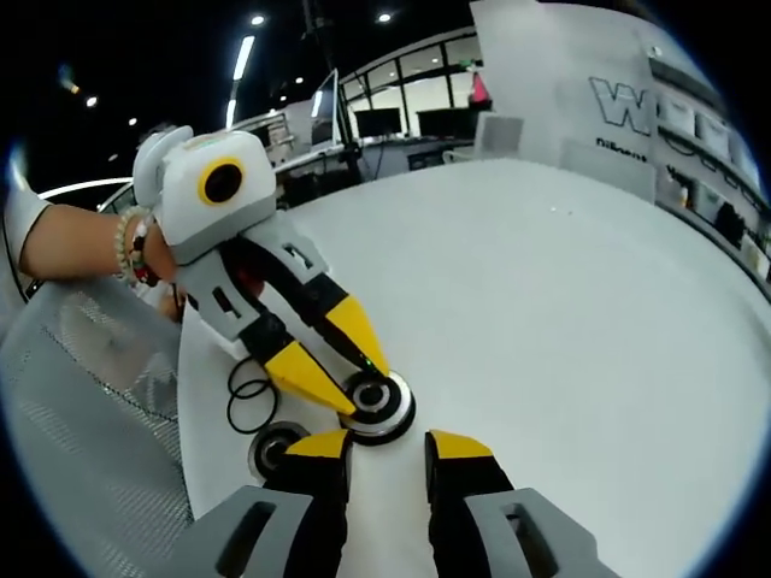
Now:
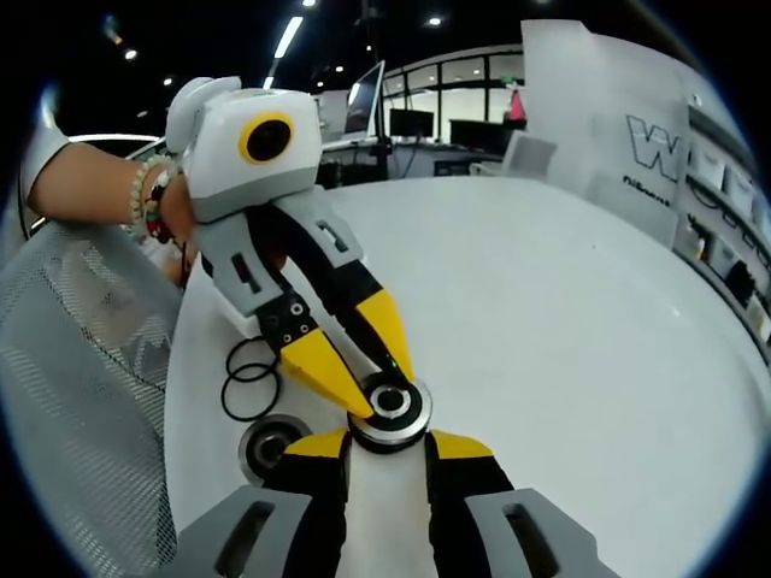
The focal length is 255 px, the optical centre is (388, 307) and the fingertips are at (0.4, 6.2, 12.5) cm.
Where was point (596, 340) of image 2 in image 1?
[579, 307]
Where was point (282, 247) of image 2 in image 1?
[256, 274]
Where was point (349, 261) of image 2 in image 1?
[315, 276]
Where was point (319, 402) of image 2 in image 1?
[310, 406]
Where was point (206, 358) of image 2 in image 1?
[210, 383]
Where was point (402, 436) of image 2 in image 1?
[386, 426]
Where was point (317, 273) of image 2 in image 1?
[290, 292]
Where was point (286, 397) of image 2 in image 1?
[283, 406]
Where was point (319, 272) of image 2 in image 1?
[291, 290]
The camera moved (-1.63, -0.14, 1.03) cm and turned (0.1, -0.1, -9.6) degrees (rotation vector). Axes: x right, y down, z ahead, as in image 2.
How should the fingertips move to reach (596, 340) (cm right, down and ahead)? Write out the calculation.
Same point in image 1: (579, 307)
Lens distortion: too large to triangulate
Depth by eye ~ 17.1 cm
Right of the camera ~ 18.7 cm
Down from the camera ~ 2.9 cm
Offset = (right, down, depth) - fingertips = (18.7, 2.9, 17.1) - (0.4, 6.2, 12.5) = (18.3, -3.3, 4.6) cm
If I closed now, would that point be between the fingertips? no
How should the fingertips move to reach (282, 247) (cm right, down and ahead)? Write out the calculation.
Same point in image 1: (256, 274)
Lens distortion: too large to triangulate
Depth by eye ~ 14.6 cm
Right of the camera ~ -6.6 cm
Down from the camera ~ -3.8 cm
Offset = (right, down, depth) - fingertips = (-6.6, -3.8, 14.6) - (0.4, 6.2, 12.5) = (-7.0, -10.0, 2.1) cm
If I closed now, would that point be between the fingertips? no
